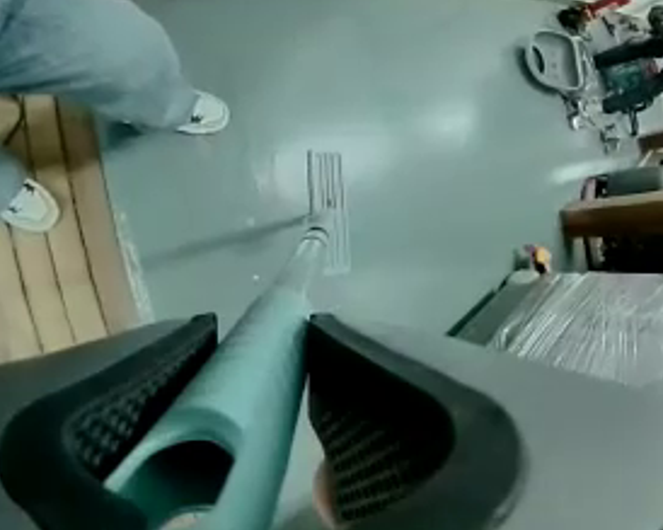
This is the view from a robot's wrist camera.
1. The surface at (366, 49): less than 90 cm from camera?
No
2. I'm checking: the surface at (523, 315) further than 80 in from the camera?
No
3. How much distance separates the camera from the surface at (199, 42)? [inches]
35.7 in or so.
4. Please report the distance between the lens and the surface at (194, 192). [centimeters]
Approximately 96.2 cm.
